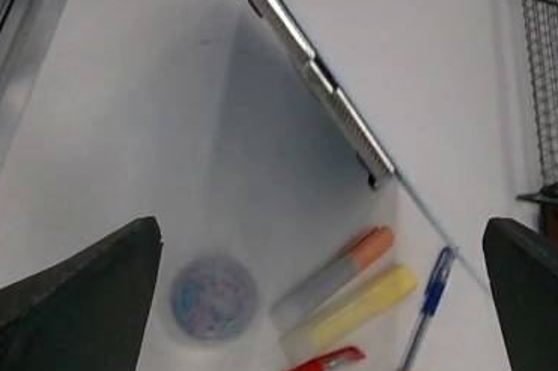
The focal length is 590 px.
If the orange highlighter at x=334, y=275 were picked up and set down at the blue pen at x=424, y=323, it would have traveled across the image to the right.
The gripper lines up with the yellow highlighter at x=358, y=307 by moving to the right.
